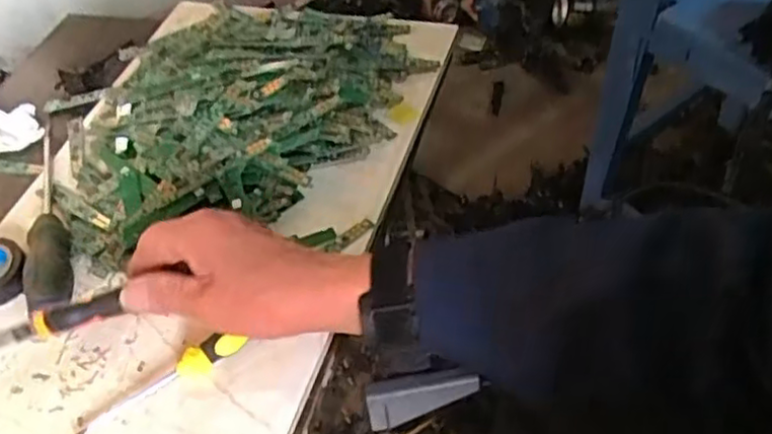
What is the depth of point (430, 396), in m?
0.396
